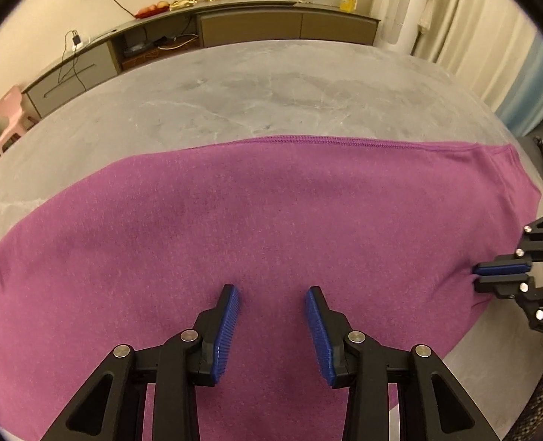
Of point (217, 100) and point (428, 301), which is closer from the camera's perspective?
point (428, 301)

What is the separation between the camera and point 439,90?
0.306 meters

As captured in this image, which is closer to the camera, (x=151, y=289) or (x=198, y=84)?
(x=151, y=289)

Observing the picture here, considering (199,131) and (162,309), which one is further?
(199,131)

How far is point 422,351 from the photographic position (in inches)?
2.41

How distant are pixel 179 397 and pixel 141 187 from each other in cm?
13.8

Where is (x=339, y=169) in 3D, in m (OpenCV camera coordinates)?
(0.050, -0.038, 0.161)

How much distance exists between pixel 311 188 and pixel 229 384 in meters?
0.134

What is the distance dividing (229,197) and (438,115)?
0.328m

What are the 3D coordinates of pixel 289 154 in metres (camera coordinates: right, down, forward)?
(0.013, -0.048, 0.161)

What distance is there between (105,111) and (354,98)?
1.045ft

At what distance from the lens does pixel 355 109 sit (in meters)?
0.222

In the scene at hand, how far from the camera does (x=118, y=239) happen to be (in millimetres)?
131

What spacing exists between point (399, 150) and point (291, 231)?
13.4 centimetres

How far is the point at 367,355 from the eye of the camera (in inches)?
2.51

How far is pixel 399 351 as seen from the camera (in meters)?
0.069

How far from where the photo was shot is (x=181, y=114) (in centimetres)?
20.6

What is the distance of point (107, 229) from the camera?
0.434ft

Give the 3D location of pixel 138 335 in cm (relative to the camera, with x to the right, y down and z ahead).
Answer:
(-8.2, 6.9, 11.0)

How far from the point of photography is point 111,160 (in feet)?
0.580

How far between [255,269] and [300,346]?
52mm
